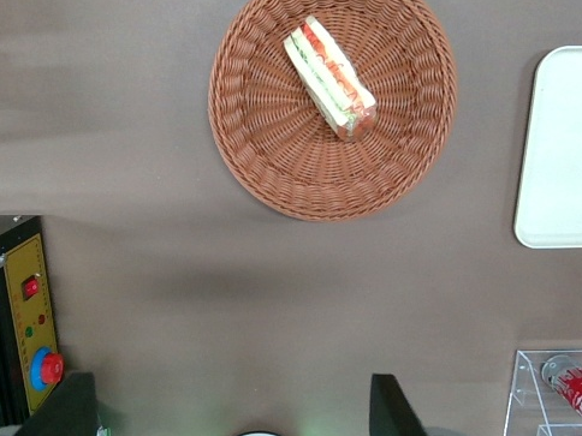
The depth at the spot at [191, 24] is 57.9 centimeters.
The depth of the spot at [360, 264] is 66.8 centimeters.
Measured from the camera, the basket near [274, 136] is 61.1 centimeters away.
In the real scene, the basket near [274, 136] and the spot at [509, 11] are separated by 32.7 centimeters, point to point.
The estimated depth of the spot at [279, 33] from the camera is 57.8 centimeters.
